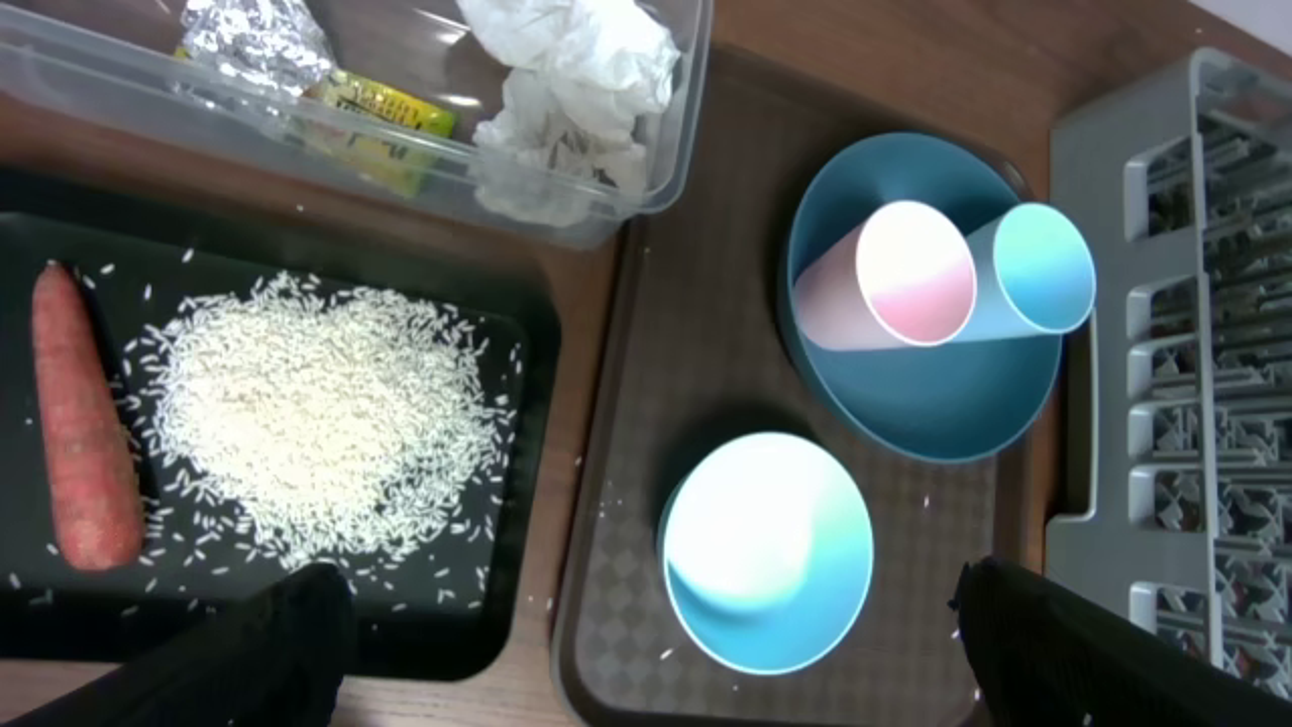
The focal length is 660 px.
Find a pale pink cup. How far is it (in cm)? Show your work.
Position in the image: (885, 261)
Opposite edges: (881, 209), (888, 348)
Apparent span = sqrt((888 - 881)^2 + (348 - 209)^2) = 139 px
Real span: about 7.2 cm
Depth = focal length * real span / apparent span = 660 * 7.2 / 139 = 34.2 cm
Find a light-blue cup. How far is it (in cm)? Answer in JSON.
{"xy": [764, 532], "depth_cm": 37.4}
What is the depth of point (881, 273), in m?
0.38
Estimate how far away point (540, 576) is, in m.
0.34
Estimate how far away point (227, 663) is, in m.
0.07
